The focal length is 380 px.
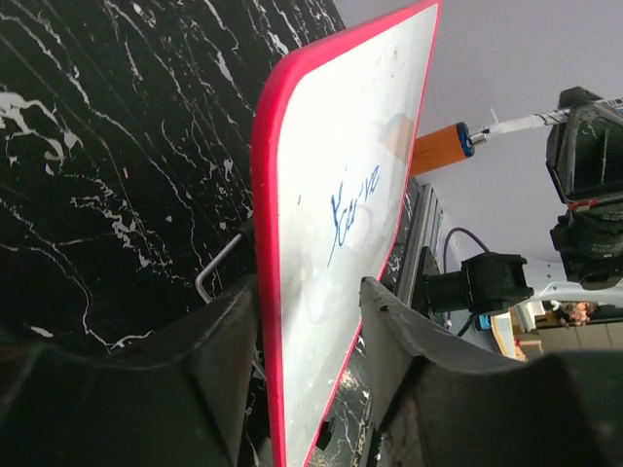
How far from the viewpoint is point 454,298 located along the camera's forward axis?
0.590 meters

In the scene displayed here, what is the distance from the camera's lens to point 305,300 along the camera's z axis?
0.164m

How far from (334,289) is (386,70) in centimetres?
12.3

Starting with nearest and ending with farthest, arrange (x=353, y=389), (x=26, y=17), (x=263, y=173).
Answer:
(x=263, y=173), (x=26, y=17), (x=353, y=389)

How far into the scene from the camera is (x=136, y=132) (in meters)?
0.254

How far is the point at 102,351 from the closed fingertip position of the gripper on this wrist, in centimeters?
13.1

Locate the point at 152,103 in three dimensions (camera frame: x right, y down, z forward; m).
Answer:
(-0.116, -0.096, 0.271)

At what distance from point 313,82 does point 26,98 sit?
0.596 ft

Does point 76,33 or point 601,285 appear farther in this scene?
point 601,285

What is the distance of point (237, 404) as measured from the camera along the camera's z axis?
97 mm

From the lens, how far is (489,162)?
77.8 cm

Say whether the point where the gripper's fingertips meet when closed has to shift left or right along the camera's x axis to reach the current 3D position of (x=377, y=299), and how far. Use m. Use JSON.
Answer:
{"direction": "right", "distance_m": 0.023}

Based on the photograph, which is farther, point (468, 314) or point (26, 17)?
point (468, 314)

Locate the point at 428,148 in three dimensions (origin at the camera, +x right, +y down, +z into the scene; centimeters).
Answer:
(17.6, -13.5, 57.7)

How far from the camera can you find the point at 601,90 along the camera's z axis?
25.35 inches

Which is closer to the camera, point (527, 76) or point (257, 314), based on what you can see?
point (257, 314)

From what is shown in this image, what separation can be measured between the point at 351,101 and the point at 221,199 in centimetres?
17.6

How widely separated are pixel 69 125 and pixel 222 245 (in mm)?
126

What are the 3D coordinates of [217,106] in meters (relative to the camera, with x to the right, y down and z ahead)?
(-0.083, -0.114, 0.329)

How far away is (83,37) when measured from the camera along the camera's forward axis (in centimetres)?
23.9

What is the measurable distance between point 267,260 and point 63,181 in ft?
0.521

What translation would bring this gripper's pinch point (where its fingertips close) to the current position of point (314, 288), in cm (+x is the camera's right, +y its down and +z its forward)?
(0.3, 0.4, 2.5)

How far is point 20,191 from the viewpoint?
0.623 feet

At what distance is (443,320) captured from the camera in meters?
0.659

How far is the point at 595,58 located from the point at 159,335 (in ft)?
2.603

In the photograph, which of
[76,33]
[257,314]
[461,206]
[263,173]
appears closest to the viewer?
[263,173]

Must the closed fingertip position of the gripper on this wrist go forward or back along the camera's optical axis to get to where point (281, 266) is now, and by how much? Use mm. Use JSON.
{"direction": "back", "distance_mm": 23}
